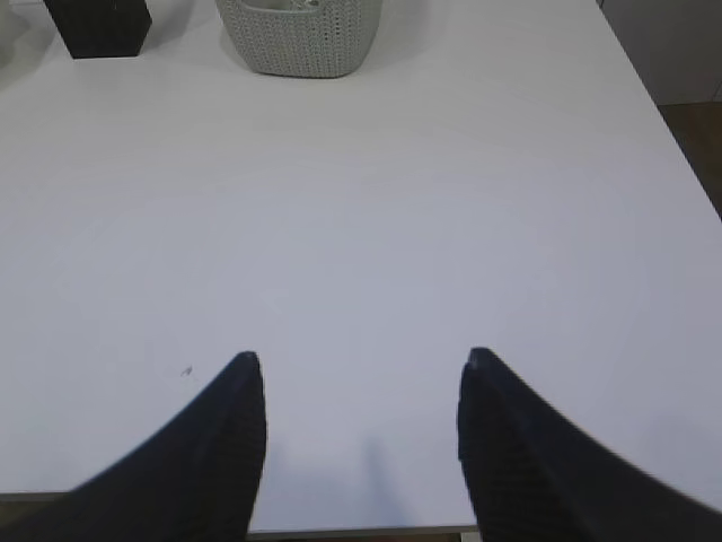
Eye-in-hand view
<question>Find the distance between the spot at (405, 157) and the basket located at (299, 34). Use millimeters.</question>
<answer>152 millimeters</answer>
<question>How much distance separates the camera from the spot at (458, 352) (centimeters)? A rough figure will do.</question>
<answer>36 centimeters</answer>
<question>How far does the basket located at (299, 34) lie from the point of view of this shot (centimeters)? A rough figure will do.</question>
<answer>50 centimeters</answer>
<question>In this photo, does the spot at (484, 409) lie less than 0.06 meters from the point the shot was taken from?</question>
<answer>no</answer>
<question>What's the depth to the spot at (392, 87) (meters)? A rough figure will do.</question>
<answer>0.54 meters</answer>
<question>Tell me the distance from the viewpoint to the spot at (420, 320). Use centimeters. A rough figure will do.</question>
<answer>38 centimeters</answer>
